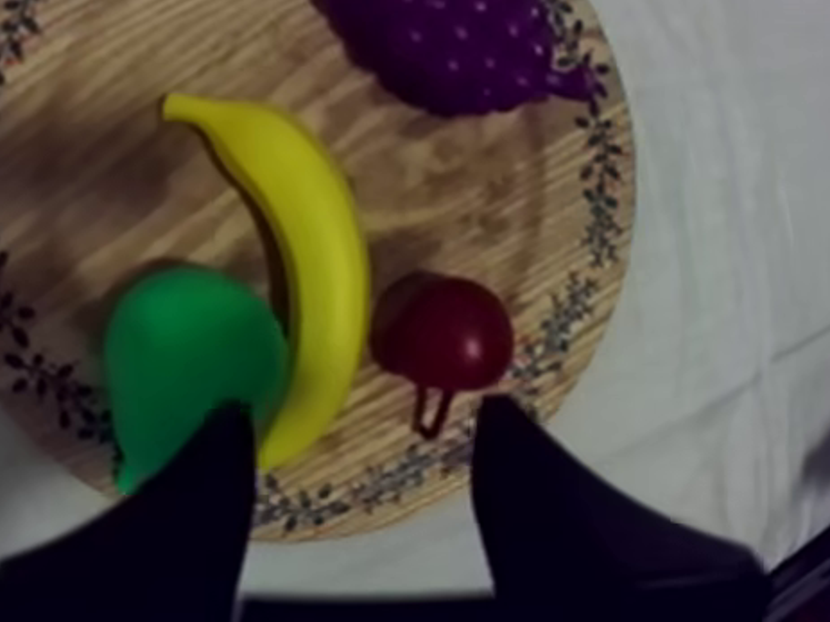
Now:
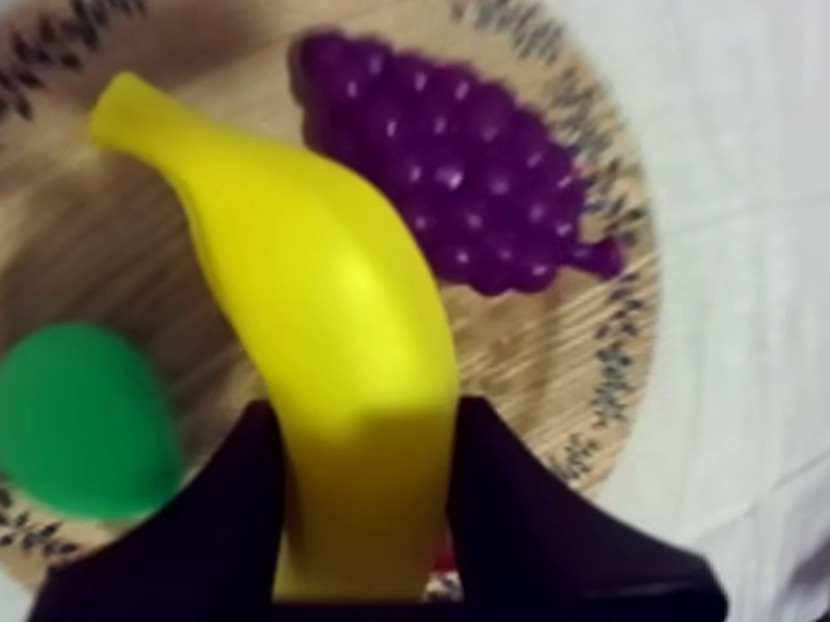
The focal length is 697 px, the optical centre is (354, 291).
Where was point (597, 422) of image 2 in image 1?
[593, 261]
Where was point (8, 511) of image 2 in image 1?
[25, 351]
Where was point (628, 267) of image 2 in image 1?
[602, 114]
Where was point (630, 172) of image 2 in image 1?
[592, 34]
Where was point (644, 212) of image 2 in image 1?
[609, 68]
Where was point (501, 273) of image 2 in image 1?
[488, 81]
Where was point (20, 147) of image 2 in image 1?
[65, 2]
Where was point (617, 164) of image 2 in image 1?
[580, 25]
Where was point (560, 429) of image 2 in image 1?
[558, 266]
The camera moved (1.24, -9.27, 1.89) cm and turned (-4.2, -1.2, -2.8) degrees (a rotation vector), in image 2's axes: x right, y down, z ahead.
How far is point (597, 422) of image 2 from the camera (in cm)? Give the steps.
Match in image 1: (593, 261)
Lens distortion: too large to triangulate
Estimated depth ≈ 30.3 cm
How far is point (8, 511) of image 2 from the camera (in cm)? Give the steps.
Match in image 1: (25, 351)
Lens distortion: too large to triangulate
Estimated depth ≈ 25.3 cm
